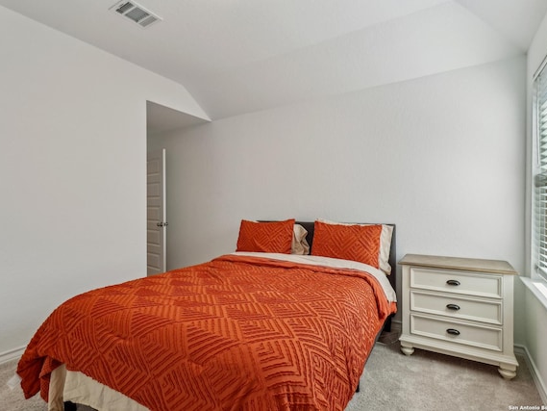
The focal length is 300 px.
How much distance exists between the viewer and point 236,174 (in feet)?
12.4

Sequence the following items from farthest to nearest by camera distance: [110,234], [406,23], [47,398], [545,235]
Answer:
[110,234]
[406,23]
[545,235]
[47,398]

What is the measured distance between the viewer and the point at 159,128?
172 inches

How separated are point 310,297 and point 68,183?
91.6 inches

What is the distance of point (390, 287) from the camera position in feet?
7.85

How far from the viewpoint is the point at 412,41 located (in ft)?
7.75

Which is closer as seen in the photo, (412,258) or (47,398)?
(47,398)

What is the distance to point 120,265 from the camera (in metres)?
3.04

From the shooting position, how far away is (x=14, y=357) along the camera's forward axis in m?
2.34

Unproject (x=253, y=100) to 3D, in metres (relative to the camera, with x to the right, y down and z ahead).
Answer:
(-0.23, -1.21, 3.49)

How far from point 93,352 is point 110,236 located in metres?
1.77

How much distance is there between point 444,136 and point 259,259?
6.23 ft

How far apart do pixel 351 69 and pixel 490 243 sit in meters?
1.90

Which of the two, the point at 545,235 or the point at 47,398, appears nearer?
the point at 47,398

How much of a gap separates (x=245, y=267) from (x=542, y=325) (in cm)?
198

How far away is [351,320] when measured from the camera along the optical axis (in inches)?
60.5

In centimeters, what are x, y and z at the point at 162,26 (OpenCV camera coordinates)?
(-91, -147, 251)

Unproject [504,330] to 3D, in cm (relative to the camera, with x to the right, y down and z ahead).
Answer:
(152, 82, 193)

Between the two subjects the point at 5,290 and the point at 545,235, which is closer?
the point at 545,235

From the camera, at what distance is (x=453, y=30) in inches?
86.6

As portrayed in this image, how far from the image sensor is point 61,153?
2.61 meters

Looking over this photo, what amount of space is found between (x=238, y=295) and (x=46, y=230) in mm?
1906

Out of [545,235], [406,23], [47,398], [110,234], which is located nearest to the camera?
[47,398]
